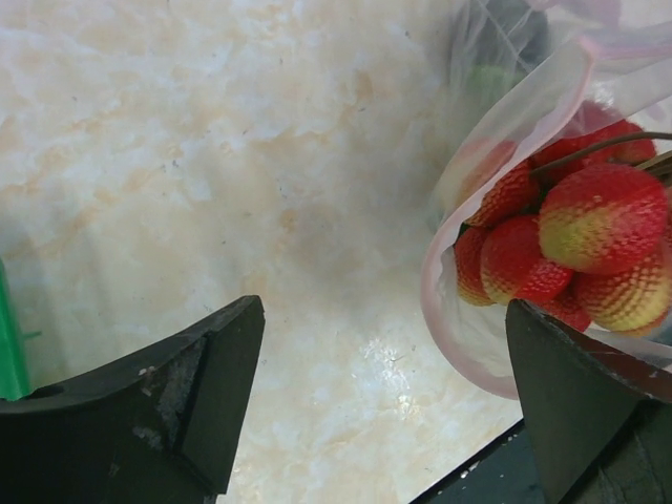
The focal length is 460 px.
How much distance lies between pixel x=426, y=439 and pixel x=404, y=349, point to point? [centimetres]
6.6

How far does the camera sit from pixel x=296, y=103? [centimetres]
30.4

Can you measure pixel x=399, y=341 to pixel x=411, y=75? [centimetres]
19.5

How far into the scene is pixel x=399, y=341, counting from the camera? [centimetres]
31.2

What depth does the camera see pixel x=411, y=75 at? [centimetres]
33.2

